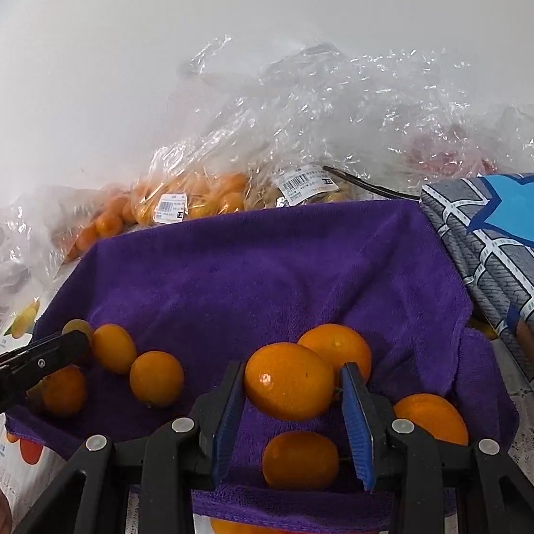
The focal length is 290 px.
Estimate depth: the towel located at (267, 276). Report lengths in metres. 0.224 m
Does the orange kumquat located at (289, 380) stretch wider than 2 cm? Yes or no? yes
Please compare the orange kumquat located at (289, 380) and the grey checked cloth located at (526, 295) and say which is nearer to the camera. the orange kumquat
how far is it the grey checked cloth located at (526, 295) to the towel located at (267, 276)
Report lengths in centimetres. 17.7 cm
